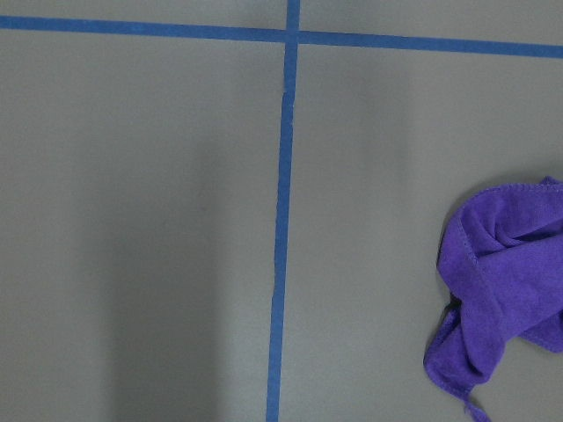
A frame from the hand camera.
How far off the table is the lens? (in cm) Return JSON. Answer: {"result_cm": 31.9}
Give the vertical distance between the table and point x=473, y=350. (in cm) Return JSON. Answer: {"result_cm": 2.5}
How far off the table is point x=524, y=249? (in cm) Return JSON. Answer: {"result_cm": 1.8}
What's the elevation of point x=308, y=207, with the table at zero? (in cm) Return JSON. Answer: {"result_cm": 0.0}
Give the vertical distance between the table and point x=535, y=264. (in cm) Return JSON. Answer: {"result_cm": 1.8}
